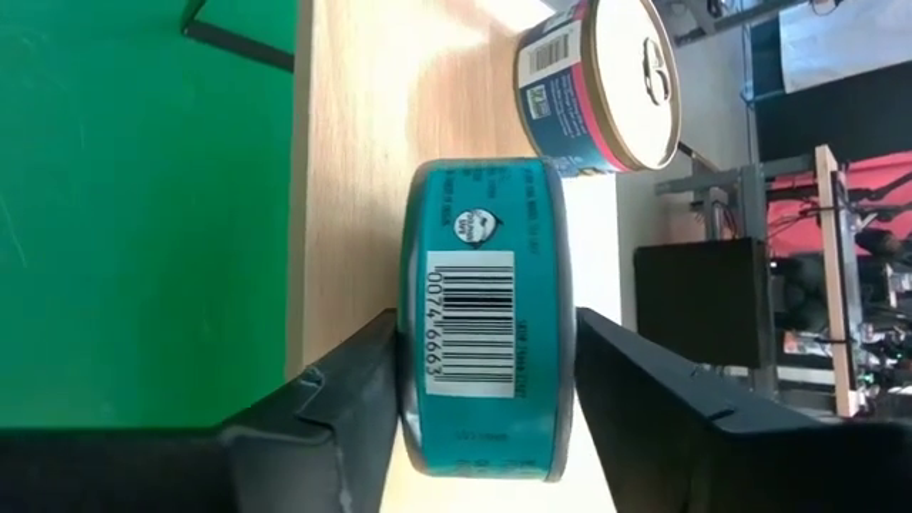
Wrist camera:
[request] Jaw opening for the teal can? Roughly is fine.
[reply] about 0.03 meters
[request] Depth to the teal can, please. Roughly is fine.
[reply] about 0.09 meters
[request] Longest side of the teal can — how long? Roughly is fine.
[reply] about 0.07 meters
